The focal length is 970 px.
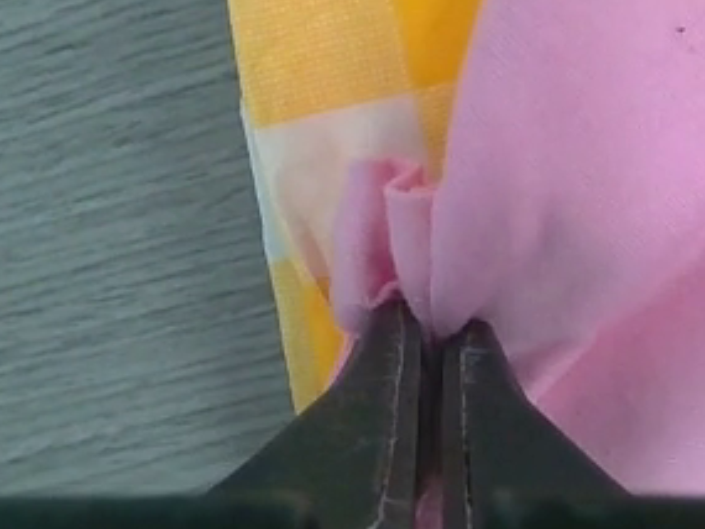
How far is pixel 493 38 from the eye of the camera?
143mm

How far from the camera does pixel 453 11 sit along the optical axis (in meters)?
0.15

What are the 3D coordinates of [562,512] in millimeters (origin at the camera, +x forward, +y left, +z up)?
(34, -8, -9)

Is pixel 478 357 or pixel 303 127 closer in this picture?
pixel 478 357

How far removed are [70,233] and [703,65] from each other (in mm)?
106

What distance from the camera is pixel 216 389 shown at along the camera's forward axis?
6.47 inches

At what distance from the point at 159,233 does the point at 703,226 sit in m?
0.09

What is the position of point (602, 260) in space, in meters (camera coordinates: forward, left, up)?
(0.142, -0.037, 0.001)

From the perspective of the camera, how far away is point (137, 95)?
0.536 feet

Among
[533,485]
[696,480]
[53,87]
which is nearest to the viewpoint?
[533,485]

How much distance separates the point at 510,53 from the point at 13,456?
108mm

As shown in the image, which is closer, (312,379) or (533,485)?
(533,485)

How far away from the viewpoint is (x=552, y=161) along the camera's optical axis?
0.14 m

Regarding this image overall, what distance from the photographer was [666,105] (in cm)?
13.8

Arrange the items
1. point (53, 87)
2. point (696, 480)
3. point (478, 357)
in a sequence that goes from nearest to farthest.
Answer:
point (478, 357) → point (696, 480) → point (53, 87)

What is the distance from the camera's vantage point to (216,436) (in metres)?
0.17

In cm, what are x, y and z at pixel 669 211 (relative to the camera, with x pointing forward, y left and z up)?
(13.9, -4.7, 0.8)

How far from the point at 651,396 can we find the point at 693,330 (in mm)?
12

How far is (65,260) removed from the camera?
168mm

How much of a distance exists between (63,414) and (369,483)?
101 mm

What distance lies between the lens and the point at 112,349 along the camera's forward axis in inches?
6.60

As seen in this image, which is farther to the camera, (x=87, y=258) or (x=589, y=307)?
(x=87, y=258)

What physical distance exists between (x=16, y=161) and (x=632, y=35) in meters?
0.10
